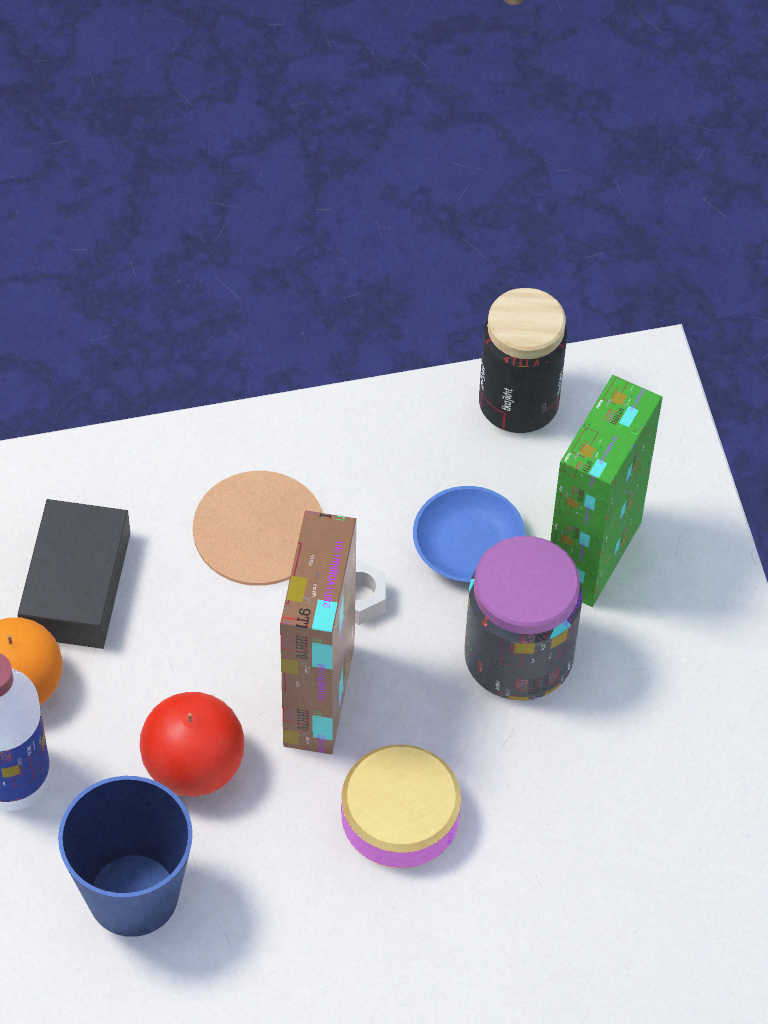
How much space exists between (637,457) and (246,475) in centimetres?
32.4

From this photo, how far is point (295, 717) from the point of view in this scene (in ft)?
6.95

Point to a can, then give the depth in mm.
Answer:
(400,806), 2099 mm

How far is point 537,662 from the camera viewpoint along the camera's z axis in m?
2.13

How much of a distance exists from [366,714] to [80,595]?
0.23 metres

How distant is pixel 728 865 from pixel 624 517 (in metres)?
0.27

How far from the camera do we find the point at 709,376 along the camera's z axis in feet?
11.01

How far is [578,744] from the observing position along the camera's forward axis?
216.7 cm

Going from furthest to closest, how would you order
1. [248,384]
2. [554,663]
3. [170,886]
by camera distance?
[248,384], [554,663], [170,886]

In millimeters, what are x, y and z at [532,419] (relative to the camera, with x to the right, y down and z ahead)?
(115, -71, 2289)

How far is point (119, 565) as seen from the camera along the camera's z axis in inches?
87.50

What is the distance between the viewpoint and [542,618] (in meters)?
2.09

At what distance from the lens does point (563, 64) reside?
141.58 inches

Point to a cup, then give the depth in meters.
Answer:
[127,852], 2.106 meters

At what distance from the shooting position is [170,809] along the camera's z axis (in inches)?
80.52

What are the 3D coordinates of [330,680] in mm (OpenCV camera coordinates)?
(-37, 117, 2064)

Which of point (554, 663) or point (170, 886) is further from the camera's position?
point (554, 663)

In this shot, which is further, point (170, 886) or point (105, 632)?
point (105, 632)

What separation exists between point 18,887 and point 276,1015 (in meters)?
0.21
